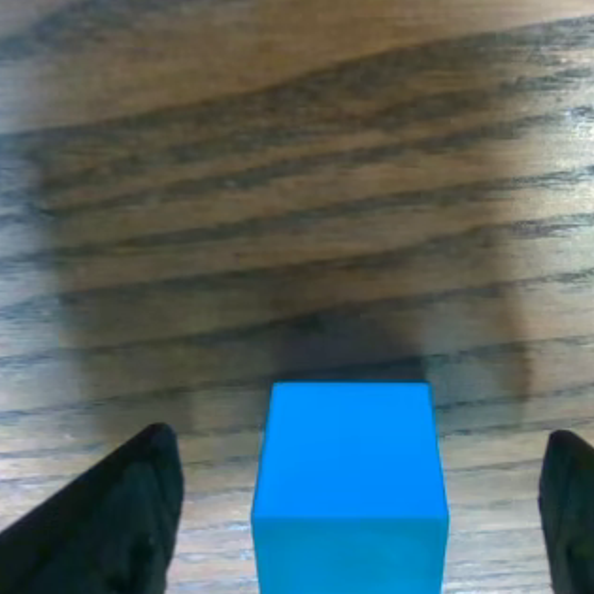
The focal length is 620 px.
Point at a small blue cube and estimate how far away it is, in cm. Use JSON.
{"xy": [349, 510], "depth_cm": 8.0}
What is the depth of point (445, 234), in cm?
8.9
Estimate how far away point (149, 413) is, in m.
0.105
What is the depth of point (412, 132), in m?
0.081
